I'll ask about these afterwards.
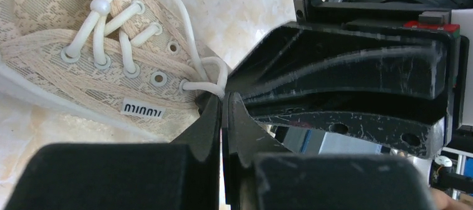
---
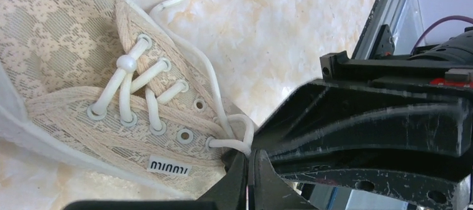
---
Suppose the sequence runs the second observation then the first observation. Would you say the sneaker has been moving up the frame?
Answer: Yes.
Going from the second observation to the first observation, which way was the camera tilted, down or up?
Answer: Down.
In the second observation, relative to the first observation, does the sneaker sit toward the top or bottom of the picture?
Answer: Bottom.
